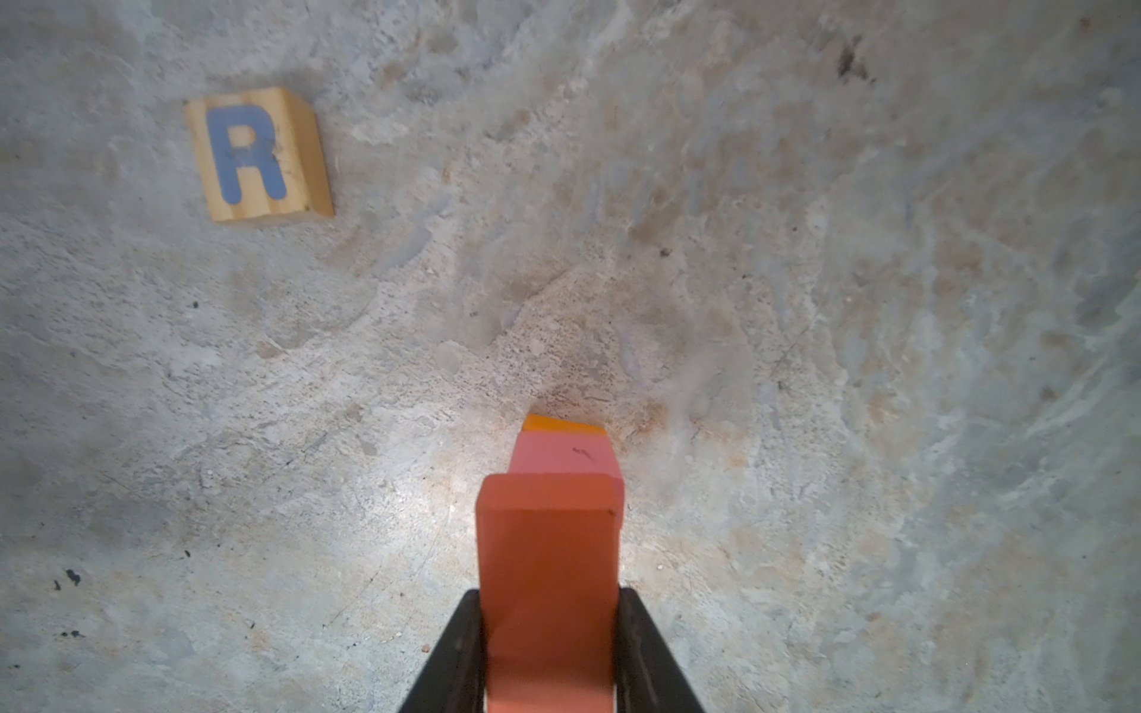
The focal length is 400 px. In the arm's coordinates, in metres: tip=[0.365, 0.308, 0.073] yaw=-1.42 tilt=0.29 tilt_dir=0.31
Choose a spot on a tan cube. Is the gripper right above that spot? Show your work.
Tan cube: at (255, 137)
Going straight down, the gripper lands at: (545, 613)
Error right in the picture ≈ -0.082 m
Error up in the picture ≈ 0.112 m
Picture right, in the arm's axes = (cos(yaw), sin(yaw)) = (cos(-1.42), sin(-1.42)) = (0.150, -0.989)
Picture up, in the arm's axes = (-sin(yaw), cos(yaw)) = (0.989, 0.150)
Move = error right · picture right + error up · picture up = -0.082 · (0.150, -0.989) + 0.112 · (0.989, 0.150) = (0.098, 0.098) m
Target = tip + move = (0.365, 0.308) + (0.098, 0.098) = (0.463, 0.406) m
Distance to move = √(0.098² + 0.098²) = 0.139 m
Lined up (within 0.02 m)? 0.139 ≥ 0.02, so no
